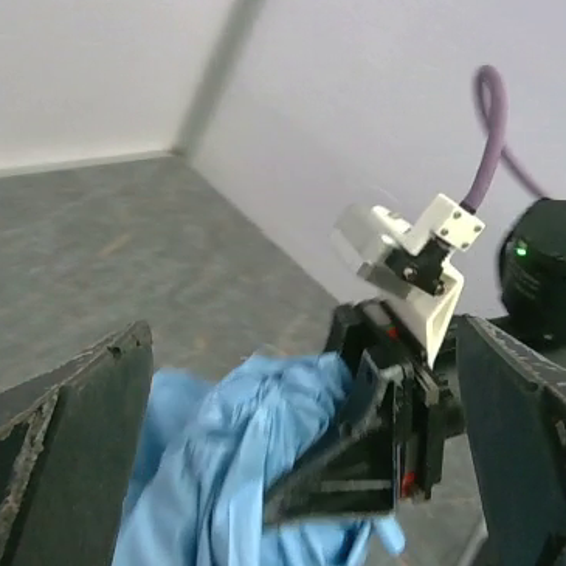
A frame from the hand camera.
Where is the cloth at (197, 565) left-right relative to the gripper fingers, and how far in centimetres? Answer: left 5.2cm
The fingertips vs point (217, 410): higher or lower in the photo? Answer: higher
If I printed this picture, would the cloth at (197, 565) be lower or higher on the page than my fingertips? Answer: lower
